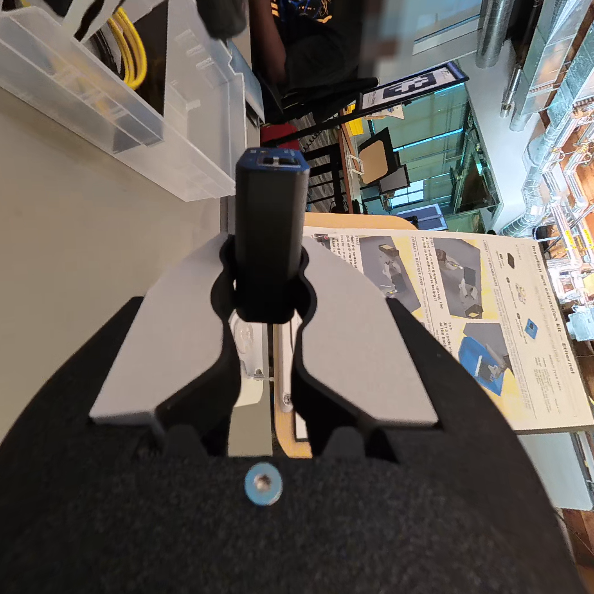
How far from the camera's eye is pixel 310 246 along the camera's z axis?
0.116 metres

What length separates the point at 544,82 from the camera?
13.078 ft

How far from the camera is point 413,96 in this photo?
0.908 metres

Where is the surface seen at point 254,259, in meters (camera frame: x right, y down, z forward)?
(-0.014, -0.013, 0.097)

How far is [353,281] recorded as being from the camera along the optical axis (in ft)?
0.335

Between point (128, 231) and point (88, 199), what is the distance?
5.5 centimetres

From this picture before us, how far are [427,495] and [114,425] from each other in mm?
55

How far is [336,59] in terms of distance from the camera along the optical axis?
1.084m

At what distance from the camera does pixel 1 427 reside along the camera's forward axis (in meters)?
0.219

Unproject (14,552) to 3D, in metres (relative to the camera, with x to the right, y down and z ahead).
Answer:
(-0.038, 0.034, 0.042)

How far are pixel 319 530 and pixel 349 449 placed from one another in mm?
15

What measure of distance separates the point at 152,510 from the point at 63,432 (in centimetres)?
2.5

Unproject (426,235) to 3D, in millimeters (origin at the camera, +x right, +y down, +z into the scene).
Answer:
(199, -101, 508)

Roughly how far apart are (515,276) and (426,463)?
0.570 metres

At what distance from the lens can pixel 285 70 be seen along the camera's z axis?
108.6cm

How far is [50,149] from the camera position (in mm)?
261

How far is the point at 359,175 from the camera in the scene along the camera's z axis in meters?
3.054
